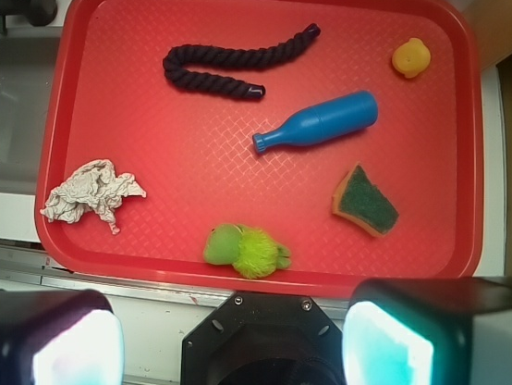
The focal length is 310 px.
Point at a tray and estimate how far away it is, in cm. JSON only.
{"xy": [185, 142], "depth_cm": 30.5}
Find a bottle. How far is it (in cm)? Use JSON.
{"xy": [331, 119], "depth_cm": 27.2}
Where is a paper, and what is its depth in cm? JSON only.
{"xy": [94, 189], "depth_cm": 27.1}
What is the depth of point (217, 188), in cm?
30.0
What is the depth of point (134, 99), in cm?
31.1
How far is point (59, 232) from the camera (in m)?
0.30
